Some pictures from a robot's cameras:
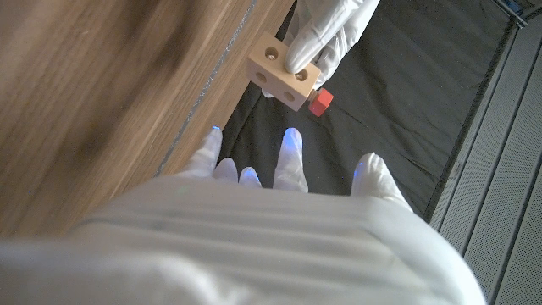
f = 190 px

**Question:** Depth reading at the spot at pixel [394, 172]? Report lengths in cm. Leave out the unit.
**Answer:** 70.2

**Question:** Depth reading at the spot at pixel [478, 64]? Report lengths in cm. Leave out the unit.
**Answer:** 78.3

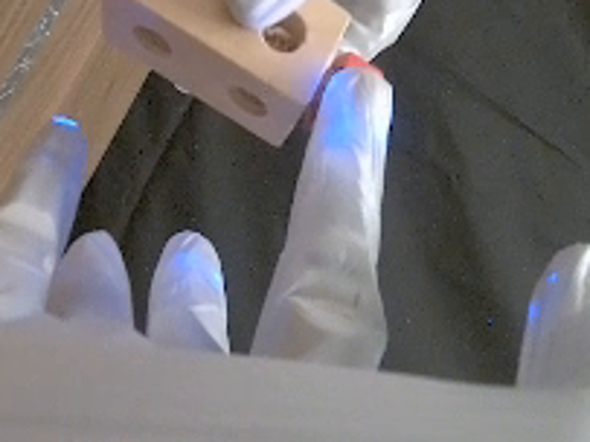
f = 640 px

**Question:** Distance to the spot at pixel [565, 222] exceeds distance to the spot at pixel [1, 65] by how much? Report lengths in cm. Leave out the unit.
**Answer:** 34.9

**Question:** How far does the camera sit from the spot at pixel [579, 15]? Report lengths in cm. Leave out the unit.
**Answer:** 75.5

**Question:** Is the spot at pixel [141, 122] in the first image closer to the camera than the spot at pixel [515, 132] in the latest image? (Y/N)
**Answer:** Y

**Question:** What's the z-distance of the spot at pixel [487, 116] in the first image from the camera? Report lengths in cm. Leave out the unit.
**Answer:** 145.4

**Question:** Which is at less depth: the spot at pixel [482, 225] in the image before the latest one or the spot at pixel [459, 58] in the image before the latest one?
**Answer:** spot at pixel [459, 58] in the image before the latest one

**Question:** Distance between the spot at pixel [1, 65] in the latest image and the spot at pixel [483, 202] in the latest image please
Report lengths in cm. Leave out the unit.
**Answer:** 50.5

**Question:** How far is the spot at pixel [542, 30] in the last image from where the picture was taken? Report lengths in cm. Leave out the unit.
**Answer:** 74.4

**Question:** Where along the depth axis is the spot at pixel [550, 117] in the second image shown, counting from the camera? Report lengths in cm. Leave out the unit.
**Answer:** 73.2

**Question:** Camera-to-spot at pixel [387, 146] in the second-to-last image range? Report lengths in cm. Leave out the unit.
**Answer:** 70.6

